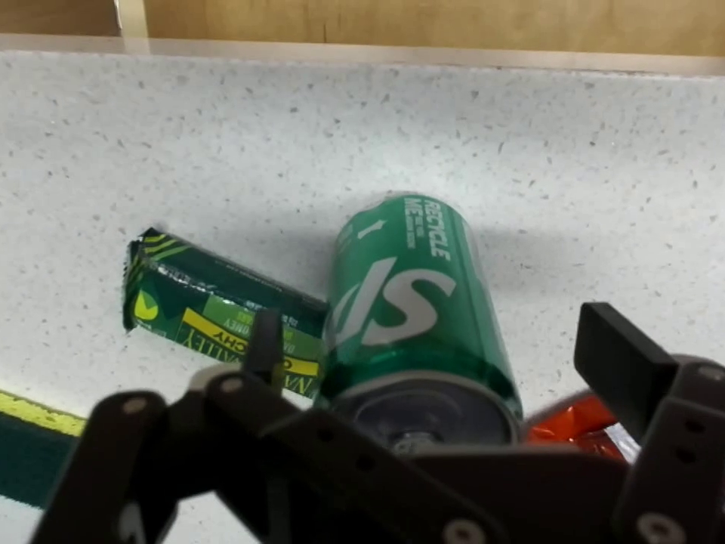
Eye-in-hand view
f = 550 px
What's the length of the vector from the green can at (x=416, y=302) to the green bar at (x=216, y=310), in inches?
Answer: 4.1 in
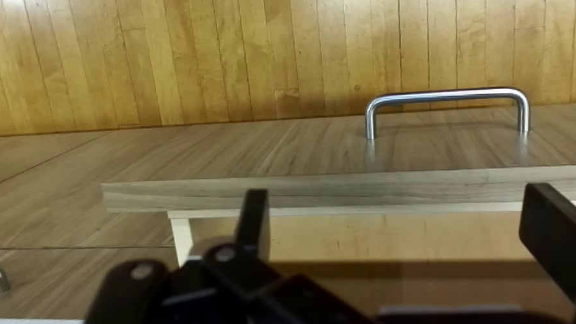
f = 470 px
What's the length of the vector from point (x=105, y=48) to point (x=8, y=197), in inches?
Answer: 21.5 in
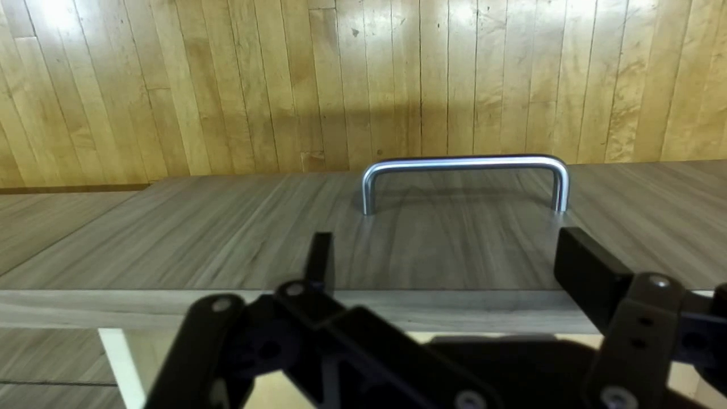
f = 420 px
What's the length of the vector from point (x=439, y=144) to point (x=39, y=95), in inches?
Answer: 37.5 in
